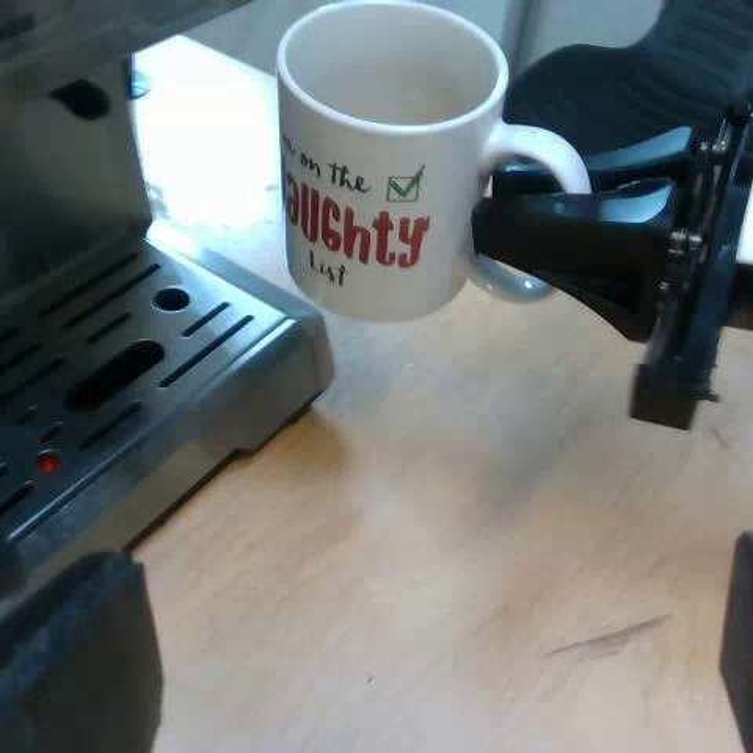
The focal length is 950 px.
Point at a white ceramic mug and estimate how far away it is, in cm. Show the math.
Pixel: (396, 134)
Edge pixels: (283, 166), (573, 150)
Span in the image = sqrt((573 - 283)^2 + (166 - 150)^2) = 290 px
Actual span: about 10.2 cm
Depth = focal length * actual span / span in the image = 950 * 10.2 / 290 = 33.4 cm
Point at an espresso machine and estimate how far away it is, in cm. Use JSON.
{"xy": [90, 364], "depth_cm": 44.9}
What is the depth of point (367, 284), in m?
0.360
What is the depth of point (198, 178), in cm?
66.5
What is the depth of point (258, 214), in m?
0.645
